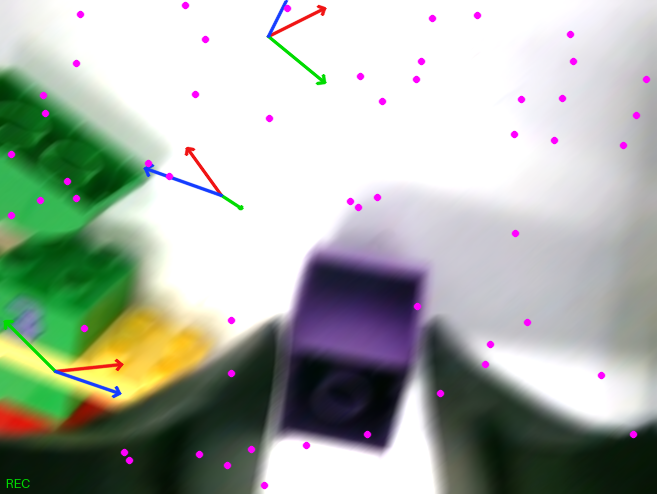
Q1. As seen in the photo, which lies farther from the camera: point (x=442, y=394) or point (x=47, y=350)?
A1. point (x=47, y=350)

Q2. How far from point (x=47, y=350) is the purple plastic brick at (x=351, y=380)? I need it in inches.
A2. 3.6

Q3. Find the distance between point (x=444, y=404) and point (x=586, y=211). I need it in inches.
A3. 3.0

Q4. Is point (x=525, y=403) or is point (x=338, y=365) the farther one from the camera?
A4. point (x=338, y=365)

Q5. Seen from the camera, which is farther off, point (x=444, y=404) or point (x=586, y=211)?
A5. point (x=586, y=211)

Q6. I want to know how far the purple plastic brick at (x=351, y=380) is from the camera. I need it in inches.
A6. 5.3

